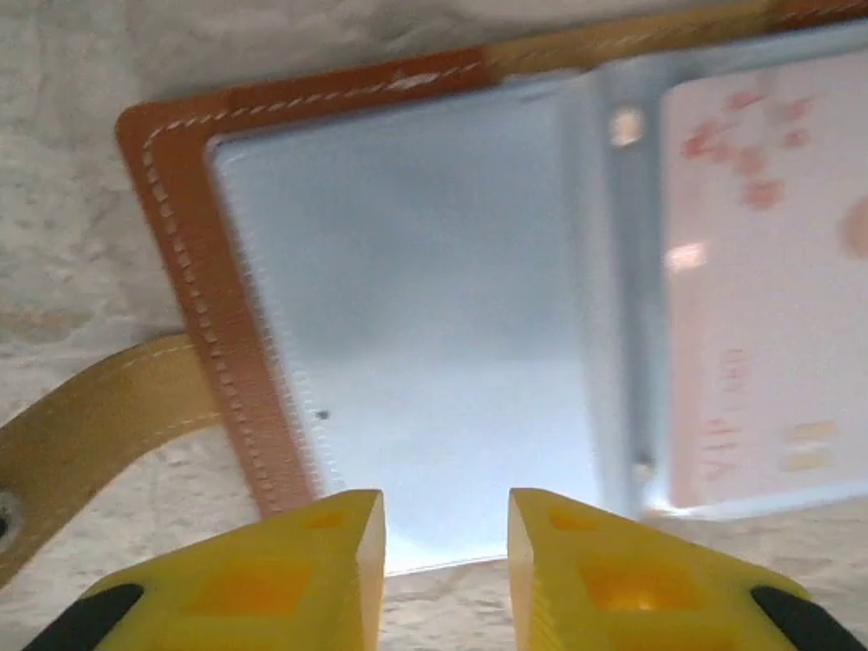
What's the remaining forward stroke to the card holder at [185, 234]?
Answer:
3.3 cm or so.
Operator check: the whitish-pink card at [805, 301] left or right of TCP?
Answer:
I'd say right.
If we only count the gripper's forward direction, how far is the whitish-pink card at [805, 301] from the fingertips?
Answer:
About 3.1 cm, forward only.
If the end effector should aim straight at the card holder at [185, 234], what in-plane move is needed?
Answer:
That's 4.5 cm left and 3.2 cm up.
How far is the whitish-pink card at [805, 301] from the tool's pointing line, up or down, in the wrist camera image?
Answer:
Moving 2.1 cm up aligns it.
